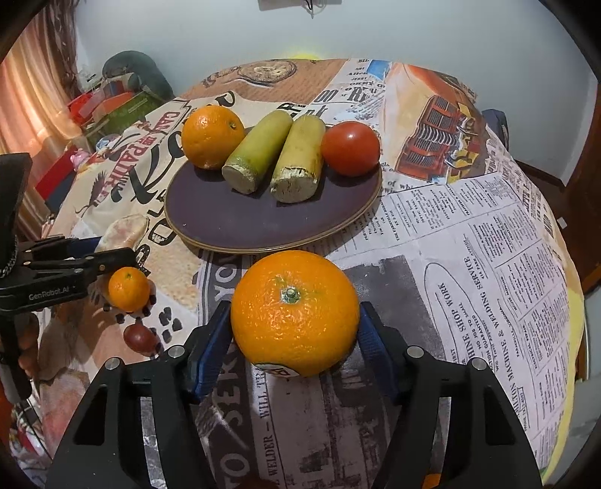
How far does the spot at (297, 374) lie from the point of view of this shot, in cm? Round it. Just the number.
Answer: 9
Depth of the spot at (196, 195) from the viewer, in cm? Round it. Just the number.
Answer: 20
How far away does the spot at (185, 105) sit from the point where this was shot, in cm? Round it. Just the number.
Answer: 38
